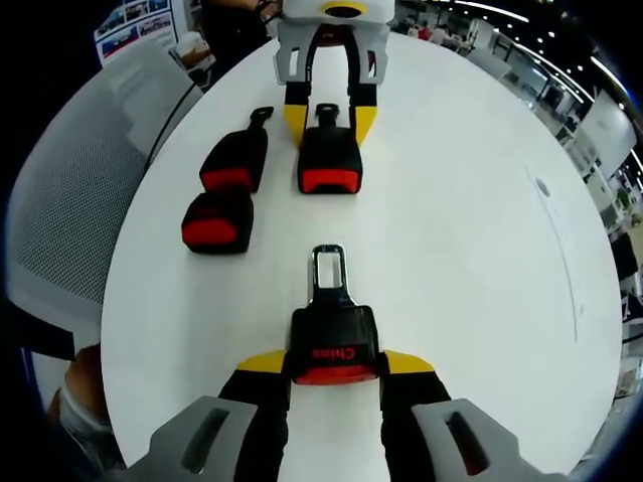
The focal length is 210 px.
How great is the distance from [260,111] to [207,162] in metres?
0.133

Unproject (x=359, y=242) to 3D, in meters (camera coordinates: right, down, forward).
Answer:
(0.030, 0.001, 0.165)

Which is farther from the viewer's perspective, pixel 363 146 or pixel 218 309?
pixel 363 146

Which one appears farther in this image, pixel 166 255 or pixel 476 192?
pixel 476 192

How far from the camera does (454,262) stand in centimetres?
15.9

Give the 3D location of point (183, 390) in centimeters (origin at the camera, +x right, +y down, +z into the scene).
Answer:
(-10.9, 11.4, 10.9)

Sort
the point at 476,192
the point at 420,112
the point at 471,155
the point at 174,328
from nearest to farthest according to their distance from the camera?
the point at 174,328, the point at 476,192, the point at 471,155, the point at 420,112

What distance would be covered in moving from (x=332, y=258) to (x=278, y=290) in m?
0.046

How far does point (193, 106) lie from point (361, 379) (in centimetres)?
45.1

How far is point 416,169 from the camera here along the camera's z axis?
0.668 feet

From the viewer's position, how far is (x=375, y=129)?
23.1 centimetres

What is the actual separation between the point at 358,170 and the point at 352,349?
128 millimetres

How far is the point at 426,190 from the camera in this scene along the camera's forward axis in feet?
0.627

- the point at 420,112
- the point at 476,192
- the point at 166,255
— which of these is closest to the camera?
the point at 166,255

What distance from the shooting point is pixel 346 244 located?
16.4 cm

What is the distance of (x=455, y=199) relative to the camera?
18.9 cm

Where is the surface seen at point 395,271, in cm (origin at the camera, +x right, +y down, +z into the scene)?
(5.7, 2.3, 15.5)

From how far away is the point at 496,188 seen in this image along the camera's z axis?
0.204 metres

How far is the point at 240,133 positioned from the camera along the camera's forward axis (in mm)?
186

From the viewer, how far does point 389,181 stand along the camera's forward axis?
0.194m

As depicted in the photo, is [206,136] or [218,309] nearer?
[218,309]

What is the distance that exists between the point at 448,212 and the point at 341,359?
16.6 centimetres

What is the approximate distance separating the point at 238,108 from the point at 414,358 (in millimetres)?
352
